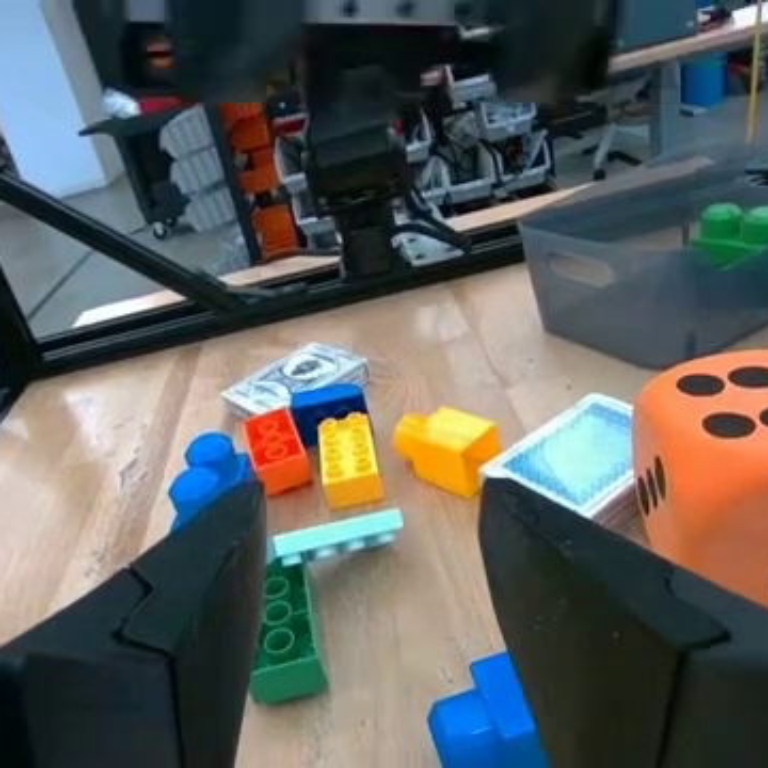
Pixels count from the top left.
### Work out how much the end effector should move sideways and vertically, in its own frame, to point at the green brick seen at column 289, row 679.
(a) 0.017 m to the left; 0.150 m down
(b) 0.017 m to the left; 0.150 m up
(a)

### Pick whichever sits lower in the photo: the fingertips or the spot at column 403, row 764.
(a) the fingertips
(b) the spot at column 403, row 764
(b)

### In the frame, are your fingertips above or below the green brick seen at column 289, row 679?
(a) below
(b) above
(b)

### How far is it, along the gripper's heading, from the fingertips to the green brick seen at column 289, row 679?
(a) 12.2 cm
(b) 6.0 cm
(a)

